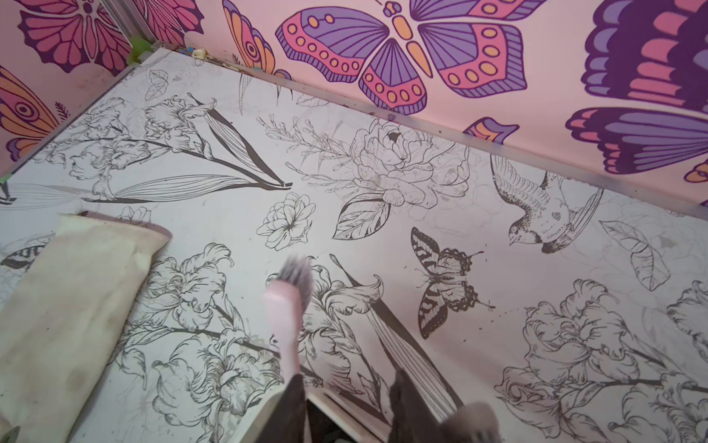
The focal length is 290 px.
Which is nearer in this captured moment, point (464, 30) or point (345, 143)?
point (464, 30)

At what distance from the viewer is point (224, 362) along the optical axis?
24.0cm

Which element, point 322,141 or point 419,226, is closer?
point 419,226

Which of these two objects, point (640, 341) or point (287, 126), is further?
point (287, 126)

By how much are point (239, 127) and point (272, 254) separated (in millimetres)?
178

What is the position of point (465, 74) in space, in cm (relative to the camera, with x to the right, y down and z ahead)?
(11.9, -14.7, 31.3)

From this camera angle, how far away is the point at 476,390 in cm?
22.2

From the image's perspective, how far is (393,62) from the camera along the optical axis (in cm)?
33.8

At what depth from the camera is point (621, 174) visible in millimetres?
318

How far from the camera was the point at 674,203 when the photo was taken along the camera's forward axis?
0.295 metres

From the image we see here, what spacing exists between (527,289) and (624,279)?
0.084 m

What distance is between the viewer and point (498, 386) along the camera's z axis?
223mm

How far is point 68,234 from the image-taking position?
297mm

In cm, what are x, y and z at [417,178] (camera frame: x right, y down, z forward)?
(6.8, -4.4, 31.6)

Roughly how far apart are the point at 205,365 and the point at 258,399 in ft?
0.181

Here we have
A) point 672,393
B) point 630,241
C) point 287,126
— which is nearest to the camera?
point 672,393

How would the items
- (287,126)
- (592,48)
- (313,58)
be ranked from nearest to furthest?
1. (592,48)
2. (287,126)
3. (313,58)

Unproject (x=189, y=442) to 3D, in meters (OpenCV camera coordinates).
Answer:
(-0.126, 0.158, 0.215)

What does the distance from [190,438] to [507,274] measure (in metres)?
0.291

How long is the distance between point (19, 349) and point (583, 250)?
50.8 cm

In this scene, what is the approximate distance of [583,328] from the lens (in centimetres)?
23.8

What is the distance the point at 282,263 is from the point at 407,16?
26.3 centimetres

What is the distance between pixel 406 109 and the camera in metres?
0.378
